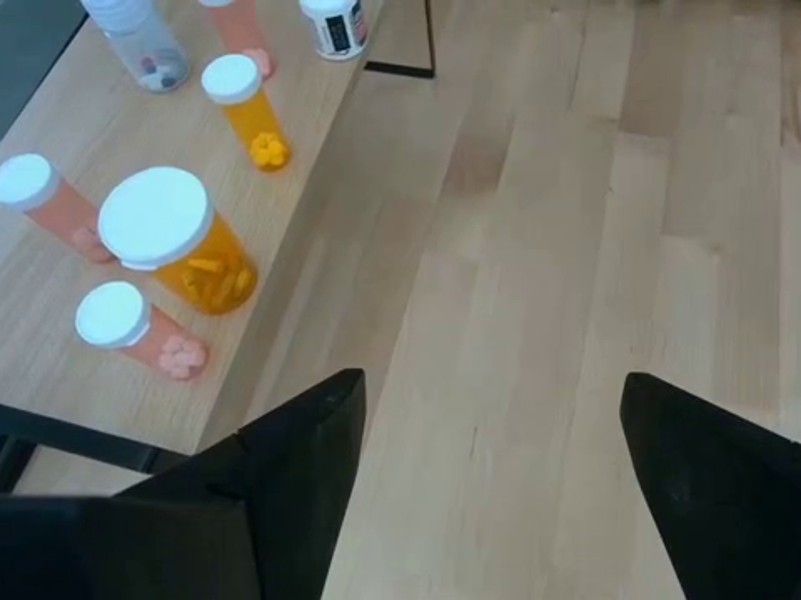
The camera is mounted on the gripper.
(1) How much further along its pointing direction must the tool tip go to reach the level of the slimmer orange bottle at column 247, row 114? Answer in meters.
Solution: 0.190 meters
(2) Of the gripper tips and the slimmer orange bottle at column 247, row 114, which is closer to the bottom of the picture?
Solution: the gripper tips
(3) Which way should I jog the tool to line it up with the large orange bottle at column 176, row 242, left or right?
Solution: left
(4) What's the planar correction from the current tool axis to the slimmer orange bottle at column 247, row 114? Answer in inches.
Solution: 4.4 inches to the left, 2.1 inches up
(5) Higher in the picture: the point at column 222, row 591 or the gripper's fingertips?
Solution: the gripper's fingertips
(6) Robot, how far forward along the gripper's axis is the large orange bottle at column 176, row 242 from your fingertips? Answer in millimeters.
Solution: 114 millimeters
